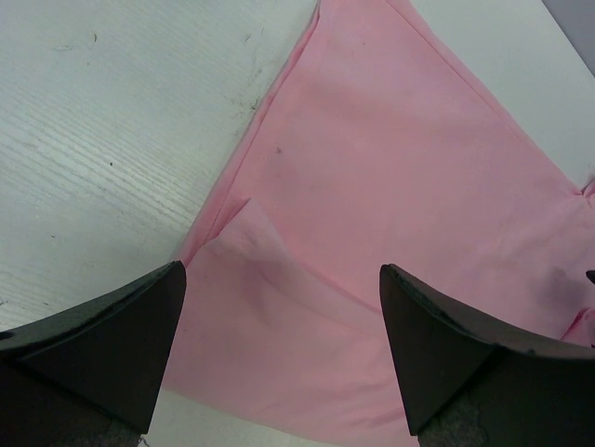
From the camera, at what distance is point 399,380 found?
12.3 cm

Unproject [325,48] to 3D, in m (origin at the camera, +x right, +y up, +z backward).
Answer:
(0.022, 0.129, -0.262)

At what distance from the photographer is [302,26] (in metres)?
0.254

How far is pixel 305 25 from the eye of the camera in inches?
10.04

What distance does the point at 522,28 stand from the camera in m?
0.357

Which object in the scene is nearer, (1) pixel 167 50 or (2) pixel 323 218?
(1) pixel 167 50

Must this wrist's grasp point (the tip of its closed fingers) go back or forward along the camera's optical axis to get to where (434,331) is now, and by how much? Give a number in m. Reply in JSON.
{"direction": "back", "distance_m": 0.058}

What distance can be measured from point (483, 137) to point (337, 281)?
20.1 centimetres

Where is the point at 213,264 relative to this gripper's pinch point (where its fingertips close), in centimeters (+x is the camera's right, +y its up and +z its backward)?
(-4.7, -0.6, -8.3)

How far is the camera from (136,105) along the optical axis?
0.210 m

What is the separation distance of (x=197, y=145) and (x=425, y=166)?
0.189 meters

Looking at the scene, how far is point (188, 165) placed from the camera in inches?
8.84

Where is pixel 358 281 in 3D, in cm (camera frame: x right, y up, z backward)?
(4.9, -4.2, -28.3)

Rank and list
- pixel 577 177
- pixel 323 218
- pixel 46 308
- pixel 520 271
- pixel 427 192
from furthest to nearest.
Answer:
pixel 577 177
pixel 520 271
pixel 427 192
pixel 323 218
pixel 46 308

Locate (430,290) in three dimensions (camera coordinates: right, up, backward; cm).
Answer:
(4.2, -1.9, -11.2)

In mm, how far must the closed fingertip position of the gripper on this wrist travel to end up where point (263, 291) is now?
104

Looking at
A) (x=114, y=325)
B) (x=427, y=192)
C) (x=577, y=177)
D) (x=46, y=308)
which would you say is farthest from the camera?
(x=577, y=177)

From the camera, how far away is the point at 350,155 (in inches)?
10.83

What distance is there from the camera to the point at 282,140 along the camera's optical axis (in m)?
0.250

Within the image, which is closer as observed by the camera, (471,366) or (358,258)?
(471,366)

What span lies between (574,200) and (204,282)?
1.356 ft

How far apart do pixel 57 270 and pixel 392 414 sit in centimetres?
26.9

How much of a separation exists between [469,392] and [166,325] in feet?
0.321

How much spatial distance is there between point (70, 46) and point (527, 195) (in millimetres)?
405

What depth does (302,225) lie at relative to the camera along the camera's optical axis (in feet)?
0.852

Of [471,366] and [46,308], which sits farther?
[46,308]

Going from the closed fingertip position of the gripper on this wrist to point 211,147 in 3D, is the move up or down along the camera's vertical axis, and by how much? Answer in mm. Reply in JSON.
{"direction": "up", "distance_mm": 68}
